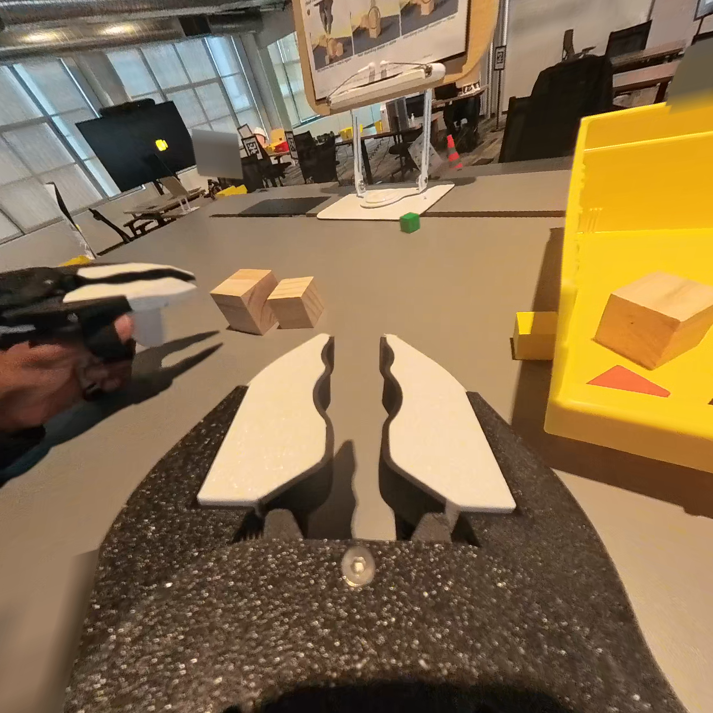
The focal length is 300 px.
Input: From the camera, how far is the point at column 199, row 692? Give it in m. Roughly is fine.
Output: roughly 0.04 meters
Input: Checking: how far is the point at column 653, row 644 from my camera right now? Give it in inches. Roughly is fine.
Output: roughly 4 inches
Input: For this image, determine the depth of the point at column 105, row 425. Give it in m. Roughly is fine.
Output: roughly 0.28 meters
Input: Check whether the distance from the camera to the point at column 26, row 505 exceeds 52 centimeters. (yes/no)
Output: no
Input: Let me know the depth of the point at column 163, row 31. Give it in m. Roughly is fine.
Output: roughly 4.98 meters
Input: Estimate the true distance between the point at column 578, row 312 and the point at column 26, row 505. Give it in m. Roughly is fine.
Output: roughly 0.46 meters
